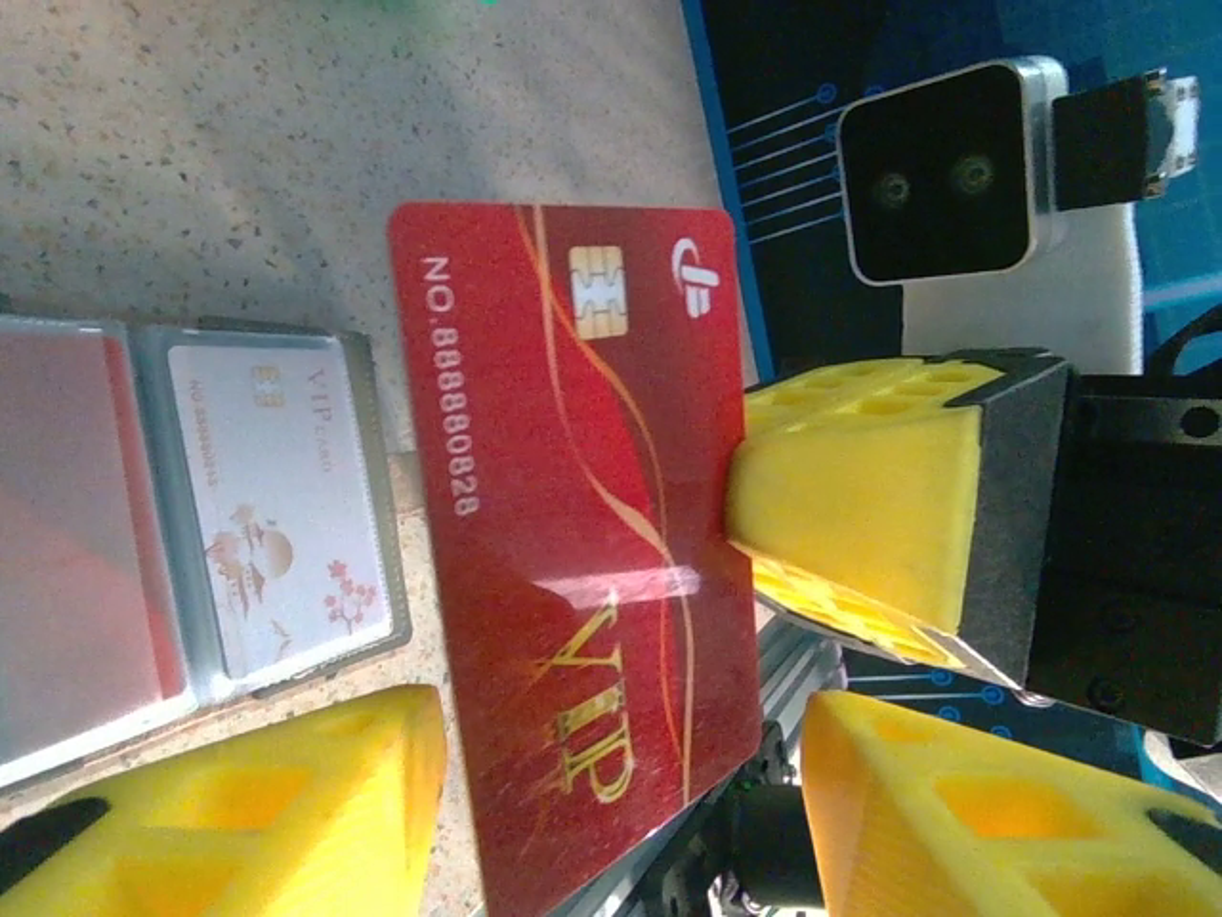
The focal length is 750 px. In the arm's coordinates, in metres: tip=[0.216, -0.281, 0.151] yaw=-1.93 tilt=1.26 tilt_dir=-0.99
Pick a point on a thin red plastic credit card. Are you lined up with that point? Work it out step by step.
Thin red plastic credit card: pixel (573, 574)
Spot straight below the gripper: (592, 731)
Error right in the picture: about -0.011 m
Error up in the picture: about 0.018 m
Picture right, in the arm's axes = (cos(yaw), sin(yaw)) = (cos(-1.93), sin(-1.93)) = (-0.352, -0.936)
Picture up, in the arm's axes = (-sin(yaw), cos(yaw)) = (0.936, -0.352)
Move = error right * picture right + error up * picture up = -0.011 * (-0.352, -0.936) + 0.018 * (0.936, -0.352) = (0.021, 0.004) m
Goal = tip + move = (0.216, -0.281) + (0.021, 0.004) = (0.237, -0.277) m
Distance to move = sqrt(0.021^2 + 0.004^2) = 0.021 m
Lined up (within 0.02 m)? 0.021 >= 0.02, so no
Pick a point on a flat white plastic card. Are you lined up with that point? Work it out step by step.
Flat white plastic card: pixel (277, 507)
Spot straight below the gripper: (592, 731)
Error right in the picture: about 0.034 m (measured in the arm's xy plane; from this camera angle, the point appears left of the landing spot)
Error up in the picture: about 0.062 m
Picture right, in the arm's axes = (cos(yaw), sin(yaw)) = (cos(-1.93), sin(-1.93)) = (-0.352, -0.936)
Picture up, in the arm's axes = (-sin(yaw), cos(yaw)) = (0.936, -0.352)
Move = error right * picture right + error up * picture up = 0.034 * (-0.352, -0.936) + 0.062 * (0.936, -0.352) = (0.046, -0.054) m
Goal = tip + move = (0.216, -0.281) + (0.046, -0.054) = (0.262, -0.335) m
Distance to move = sqrt(0.046^2 + (-0.054)^2) = 0.071 m
Lined up (within 0.02 m)? 0.071 >= 0.02, so no
